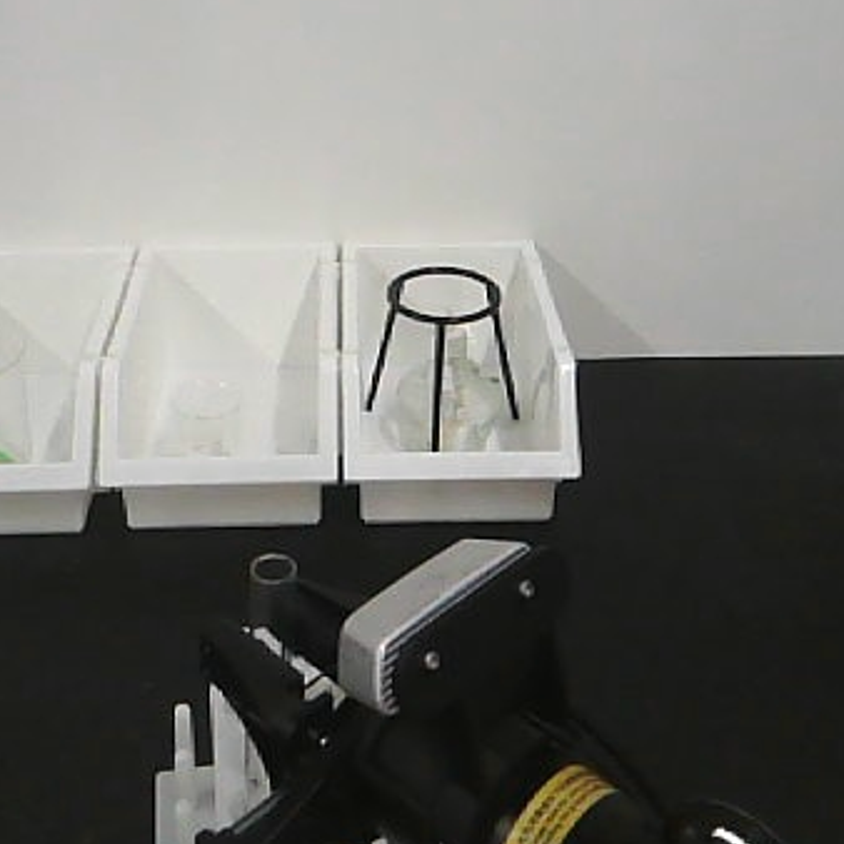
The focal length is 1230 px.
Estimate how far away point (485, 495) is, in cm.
82.0
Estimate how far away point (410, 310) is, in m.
0.981
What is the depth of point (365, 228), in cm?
98.0
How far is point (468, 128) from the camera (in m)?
0.946
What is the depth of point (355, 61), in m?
0.921
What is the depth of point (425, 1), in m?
0.905
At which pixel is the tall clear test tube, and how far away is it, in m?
(275, 590), 0.472 m
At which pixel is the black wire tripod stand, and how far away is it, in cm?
(490, 310), 98.8 cm
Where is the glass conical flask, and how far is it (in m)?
(470, 413), 0.910 m
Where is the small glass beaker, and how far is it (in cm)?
(208, 410), 94.2 cm
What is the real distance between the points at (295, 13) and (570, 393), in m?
0.341
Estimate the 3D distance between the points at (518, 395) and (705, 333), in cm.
17.9
